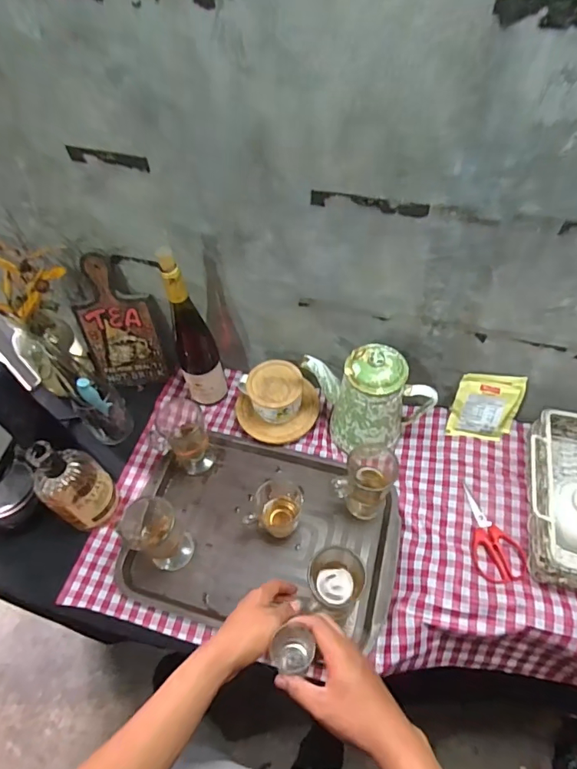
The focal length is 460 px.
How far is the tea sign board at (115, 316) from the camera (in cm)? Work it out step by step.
Edges: (93, 252), (143, 386)
Real size ~ 26.6 cm
Size in the image = sqrt((143 - 93)**2 + (386 - 252)**2) = 143 px
Distance from the camera = focal length * real size / size in the image = 460 * 26.6 / 143 = 85.6 cm
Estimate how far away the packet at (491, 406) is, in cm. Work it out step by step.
Edges: (450, 406), (520, 406)
Real size ~ 11.9 cm
Size in the image = 520 - 450 = 70 px
Distance from the camera = focal length * real size / size in the image = 460 * 11.9 / 70 = 78.2 cm
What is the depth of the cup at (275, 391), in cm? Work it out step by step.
Edges: (238, 388), (303, 388)
Real size ~ 11.6 cm
Size in the image = 303 - 238 = 65 px
Distance from the camera = focal length * real size / size in the image = 460 * 11.6 / 65 = 82.1 cm
